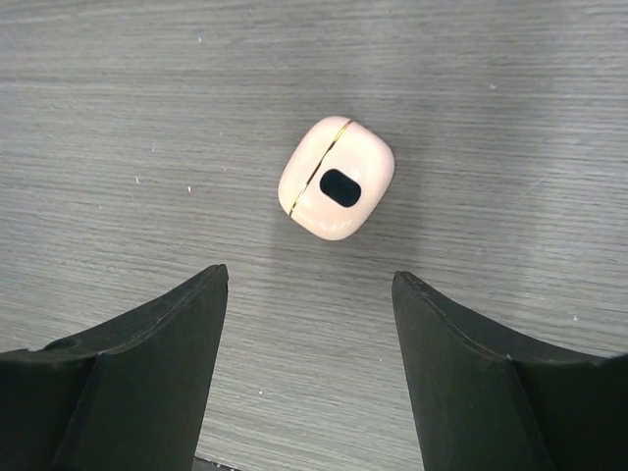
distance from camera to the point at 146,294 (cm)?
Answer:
23.3 cm, roughly.
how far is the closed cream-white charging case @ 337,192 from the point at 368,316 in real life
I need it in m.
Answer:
Roughly 0.071 m in a straight line.
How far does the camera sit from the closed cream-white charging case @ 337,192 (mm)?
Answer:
I'd say 167 mm.
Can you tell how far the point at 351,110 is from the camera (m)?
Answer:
It's roughly 0.184 m from the lens.
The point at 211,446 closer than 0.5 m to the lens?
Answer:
Yes.
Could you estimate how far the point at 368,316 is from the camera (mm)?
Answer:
About 199 mm.
